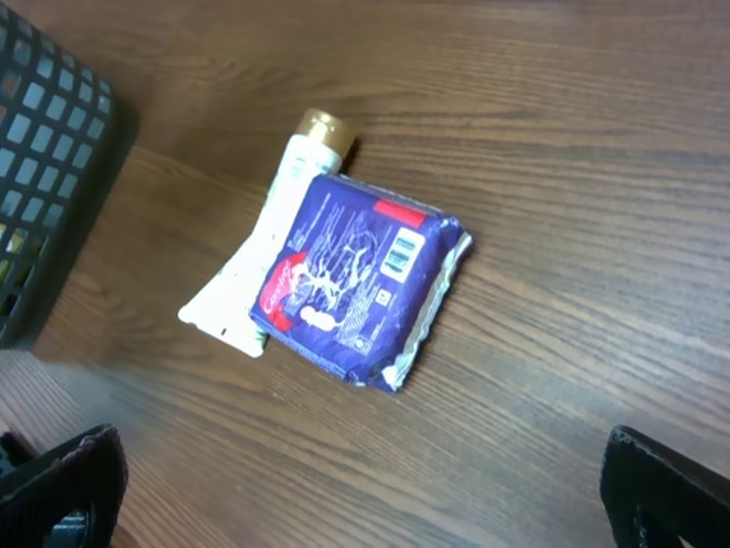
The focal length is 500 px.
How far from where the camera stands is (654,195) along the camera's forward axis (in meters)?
0.318

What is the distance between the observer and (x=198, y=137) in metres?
0.531

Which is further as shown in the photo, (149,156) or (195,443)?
(149,156)

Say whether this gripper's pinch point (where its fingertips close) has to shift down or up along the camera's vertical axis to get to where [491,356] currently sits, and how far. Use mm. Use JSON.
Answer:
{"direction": "down", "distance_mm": 23}

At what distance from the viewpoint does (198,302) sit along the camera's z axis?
0.425 m

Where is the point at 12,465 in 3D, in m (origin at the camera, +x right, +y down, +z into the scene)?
(-0.375, 0.203, 0.517)

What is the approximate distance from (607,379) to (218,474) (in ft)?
1.054

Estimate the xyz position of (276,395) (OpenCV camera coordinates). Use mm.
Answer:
(-75, 102, 416)

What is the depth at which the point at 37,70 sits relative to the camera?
1.503 ft

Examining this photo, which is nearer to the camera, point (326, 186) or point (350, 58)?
point (326, 186)

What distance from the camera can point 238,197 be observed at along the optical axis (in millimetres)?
485

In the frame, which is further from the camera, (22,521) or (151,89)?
(151,89)

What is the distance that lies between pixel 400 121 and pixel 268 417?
275 mm

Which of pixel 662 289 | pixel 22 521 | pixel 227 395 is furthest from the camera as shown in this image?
pixel 227 395

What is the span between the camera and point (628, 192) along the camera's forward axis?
325 mm

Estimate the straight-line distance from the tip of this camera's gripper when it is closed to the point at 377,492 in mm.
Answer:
293

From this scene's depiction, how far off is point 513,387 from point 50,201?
1.621 feet

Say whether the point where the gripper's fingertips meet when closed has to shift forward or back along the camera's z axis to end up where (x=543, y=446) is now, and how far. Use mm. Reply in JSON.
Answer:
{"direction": "forward", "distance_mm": 222}

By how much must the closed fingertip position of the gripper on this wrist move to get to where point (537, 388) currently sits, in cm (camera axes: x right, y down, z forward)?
(11.5, 4.1, 23.1)

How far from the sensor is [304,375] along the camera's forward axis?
40.8cm

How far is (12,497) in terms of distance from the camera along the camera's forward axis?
0.067 meters

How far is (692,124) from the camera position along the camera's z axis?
0.316 m

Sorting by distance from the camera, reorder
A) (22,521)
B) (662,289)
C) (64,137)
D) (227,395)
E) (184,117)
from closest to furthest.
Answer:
(22,521)
(662,289)
(227,395)
(64,137)
(184,117)

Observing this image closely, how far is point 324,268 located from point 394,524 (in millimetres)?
188

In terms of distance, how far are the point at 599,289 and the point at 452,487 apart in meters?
0.165

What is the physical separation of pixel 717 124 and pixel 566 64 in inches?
4.27

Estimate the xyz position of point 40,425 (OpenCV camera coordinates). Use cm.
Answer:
(-36.8, 17.1, 55.0)
